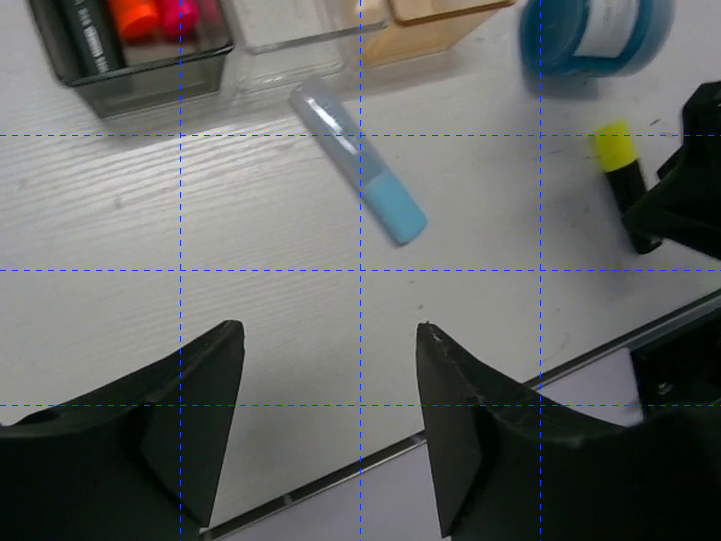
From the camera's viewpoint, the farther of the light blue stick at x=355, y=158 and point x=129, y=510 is the light blue stick at x=355, y=158.
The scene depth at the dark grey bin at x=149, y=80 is 22 cm.
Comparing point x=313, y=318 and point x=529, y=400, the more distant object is point x=313, y=318.
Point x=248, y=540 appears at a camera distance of 29 cm.
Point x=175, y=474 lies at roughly 9 cm from the camera.
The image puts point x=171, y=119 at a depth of 27 cm.
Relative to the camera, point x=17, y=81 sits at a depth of 25 cm.
